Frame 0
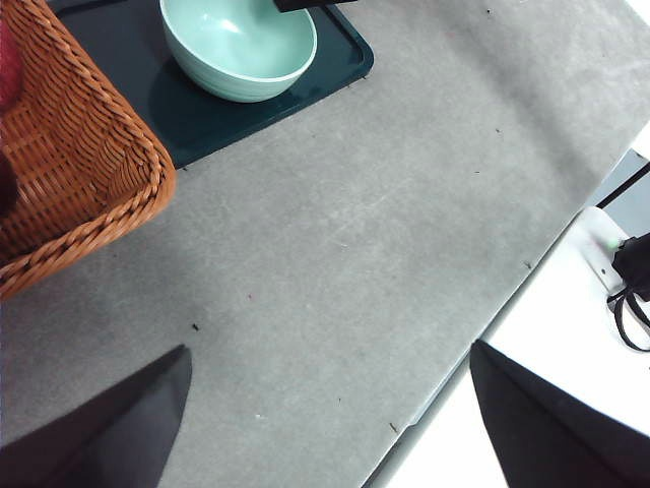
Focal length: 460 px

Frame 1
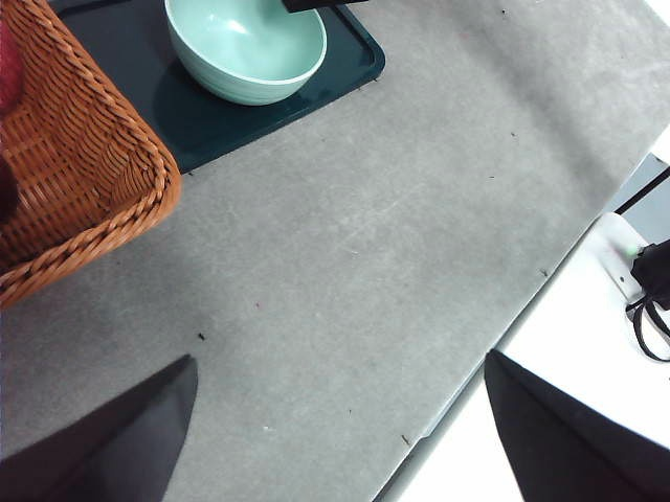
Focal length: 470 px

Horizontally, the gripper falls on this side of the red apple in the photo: right
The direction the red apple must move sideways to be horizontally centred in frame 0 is right.
